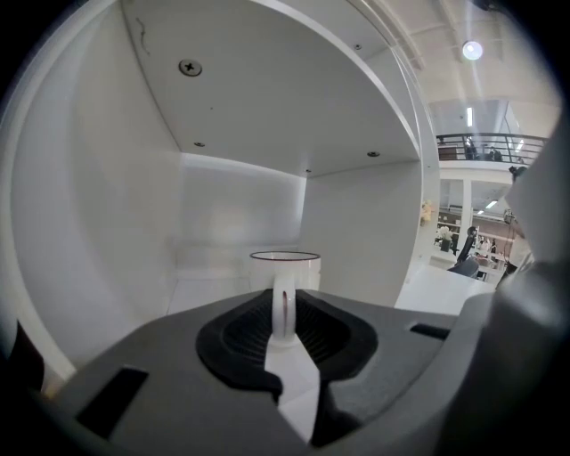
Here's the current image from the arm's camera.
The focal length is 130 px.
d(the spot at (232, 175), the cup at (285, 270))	218 millimetres
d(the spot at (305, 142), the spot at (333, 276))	213 millimetres
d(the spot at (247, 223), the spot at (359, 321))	253 millimetres
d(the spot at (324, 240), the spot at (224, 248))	193 millimetres
